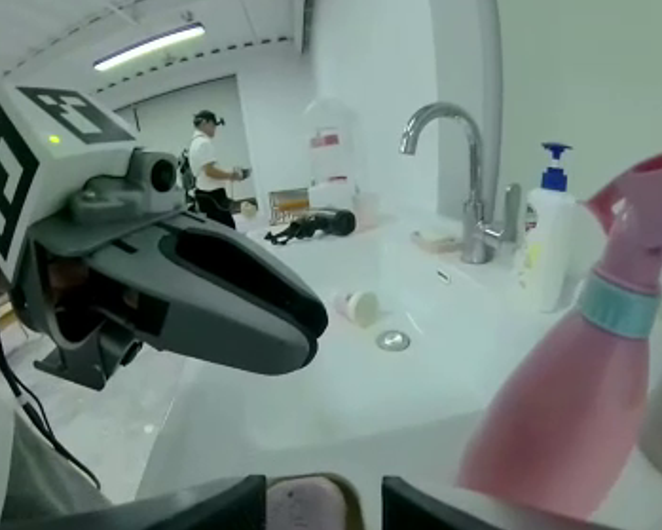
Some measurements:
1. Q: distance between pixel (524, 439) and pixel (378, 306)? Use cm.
52.2cm
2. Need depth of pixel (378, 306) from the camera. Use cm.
61.8cm
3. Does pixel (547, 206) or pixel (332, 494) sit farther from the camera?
pixel (547, 206)
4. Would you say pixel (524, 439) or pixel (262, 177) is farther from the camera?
pixel (262, 177)
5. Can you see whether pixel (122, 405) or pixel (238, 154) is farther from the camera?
pixel (238, 154)
